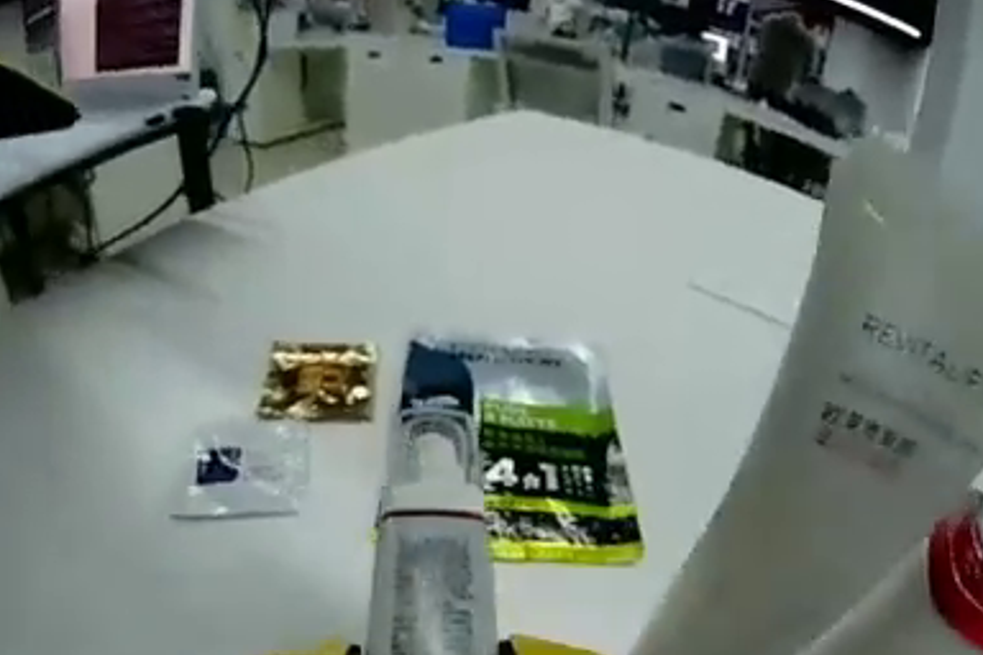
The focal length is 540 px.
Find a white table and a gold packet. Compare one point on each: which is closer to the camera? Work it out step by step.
White table: at (60, 533), depth: about 21.5 cm
Gold packet: at (318, 382), depth: about 30.4 cm
Compare the depths: 21.5 < 30.4
Closer: white table
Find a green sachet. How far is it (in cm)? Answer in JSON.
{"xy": [546, 461], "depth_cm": 26.2}
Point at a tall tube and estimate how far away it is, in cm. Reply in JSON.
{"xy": [879, 456], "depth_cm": 7.7}
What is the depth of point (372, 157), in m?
0.659
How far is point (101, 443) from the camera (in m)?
0.261
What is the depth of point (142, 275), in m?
0.408
